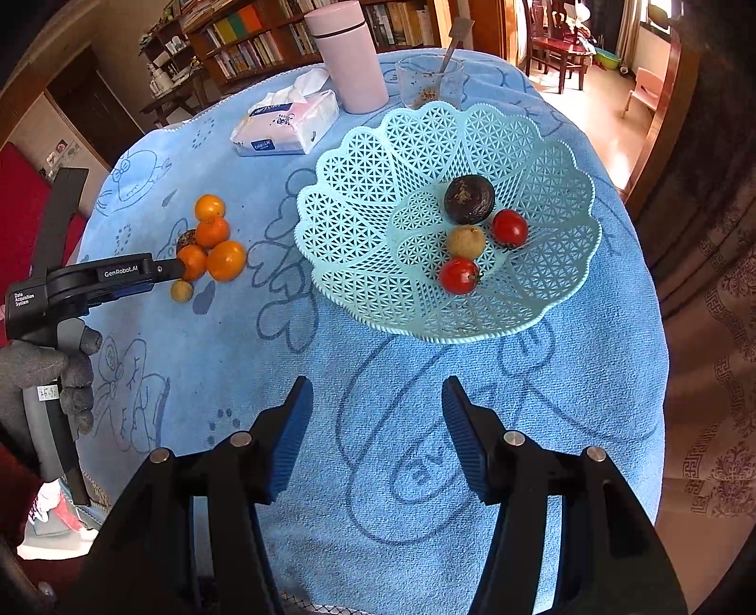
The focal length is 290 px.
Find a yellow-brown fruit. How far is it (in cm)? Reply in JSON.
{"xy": [466, 241], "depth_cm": 18.8}
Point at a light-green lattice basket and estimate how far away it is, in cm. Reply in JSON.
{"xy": [373, 199], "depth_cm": 24.2}
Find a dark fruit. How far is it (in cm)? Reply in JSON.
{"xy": [468, 199], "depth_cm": 19.8}
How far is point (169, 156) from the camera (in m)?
0.424
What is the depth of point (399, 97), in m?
0.315
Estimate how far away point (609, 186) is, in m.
0.179
